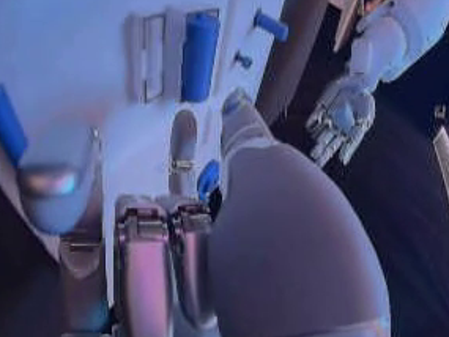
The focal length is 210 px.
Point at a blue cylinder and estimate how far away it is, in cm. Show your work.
Position in the image: (199, 54)
Endpoints: (183, 54), (215, 57)
Apparent size = √((215 − 183)² + (57 − 54)²) = 32 px
Actual size ≈ 2.6 cm
Distance = focal length × actual size ÷ apparent size = 210 × 2.6 ÷ 32 = 17.1 cm
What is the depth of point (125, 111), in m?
0.159
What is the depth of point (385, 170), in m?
1.256
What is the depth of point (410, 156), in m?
1.490
